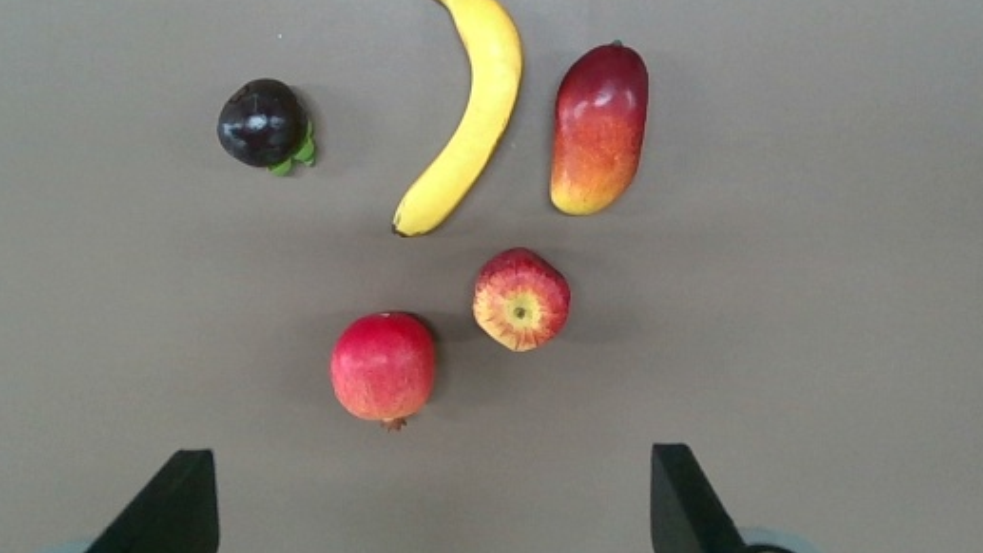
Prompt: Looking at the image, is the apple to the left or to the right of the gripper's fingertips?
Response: right

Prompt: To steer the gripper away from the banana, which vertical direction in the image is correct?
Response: down

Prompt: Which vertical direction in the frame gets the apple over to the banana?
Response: up

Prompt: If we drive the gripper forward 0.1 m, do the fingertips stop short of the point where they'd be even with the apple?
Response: Yes

